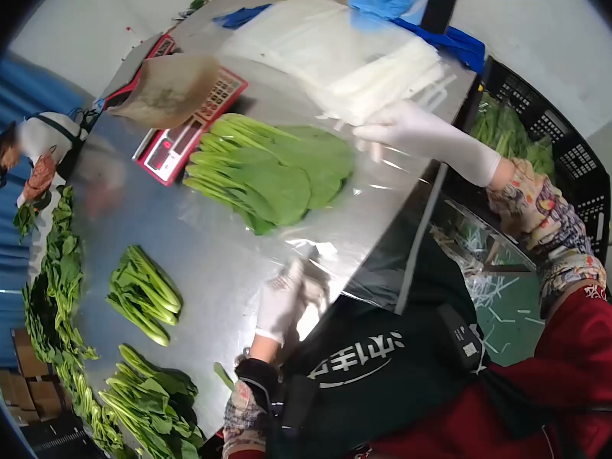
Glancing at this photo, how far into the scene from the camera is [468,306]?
0.333 m

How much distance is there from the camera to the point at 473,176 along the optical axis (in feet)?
0.658

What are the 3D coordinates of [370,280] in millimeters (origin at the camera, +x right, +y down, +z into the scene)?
(105, 83, 367)

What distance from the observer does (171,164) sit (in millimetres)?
446

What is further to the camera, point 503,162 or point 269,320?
point 269,320

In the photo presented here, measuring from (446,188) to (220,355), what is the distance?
717 millimetres

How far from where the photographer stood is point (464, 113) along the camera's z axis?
0.382 m

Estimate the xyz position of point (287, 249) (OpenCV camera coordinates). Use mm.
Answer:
(-32, 34, 396)

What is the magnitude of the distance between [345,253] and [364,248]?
0.107 ft

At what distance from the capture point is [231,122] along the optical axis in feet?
1.355

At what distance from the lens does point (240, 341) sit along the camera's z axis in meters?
0.399

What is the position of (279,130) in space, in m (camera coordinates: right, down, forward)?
(-0.049, -0.178, 0.394)

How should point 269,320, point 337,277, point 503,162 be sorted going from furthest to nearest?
1. point 337,277
2. point 269,320
3. point 503,162

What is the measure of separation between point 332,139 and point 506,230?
302 millimetres

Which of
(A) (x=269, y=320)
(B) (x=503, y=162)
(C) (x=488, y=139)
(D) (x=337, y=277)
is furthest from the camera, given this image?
(C) (x=488, y=139)

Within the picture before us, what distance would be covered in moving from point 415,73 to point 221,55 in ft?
1.888

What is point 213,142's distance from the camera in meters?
0.447

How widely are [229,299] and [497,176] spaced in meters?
0.455

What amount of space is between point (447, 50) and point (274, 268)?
0.671m

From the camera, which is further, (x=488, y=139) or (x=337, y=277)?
(x=488, y=139)

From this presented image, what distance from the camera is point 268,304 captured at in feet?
0.969

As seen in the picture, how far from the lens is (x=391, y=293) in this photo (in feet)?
1.117
